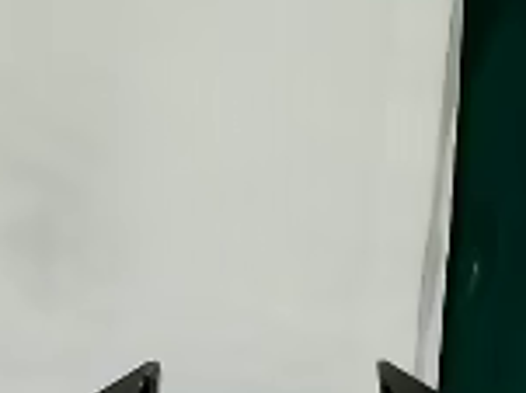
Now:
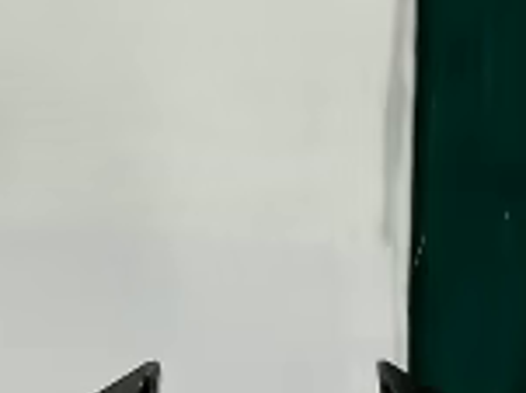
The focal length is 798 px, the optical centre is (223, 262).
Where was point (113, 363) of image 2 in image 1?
out of view
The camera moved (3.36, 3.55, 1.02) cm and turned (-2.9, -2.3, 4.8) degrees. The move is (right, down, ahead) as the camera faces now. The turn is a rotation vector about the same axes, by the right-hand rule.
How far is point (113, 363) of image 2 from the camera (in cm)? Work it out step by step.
Same point in image 1: out of view, so can't triangulate
Depth by eye ≈ 34.6 cm
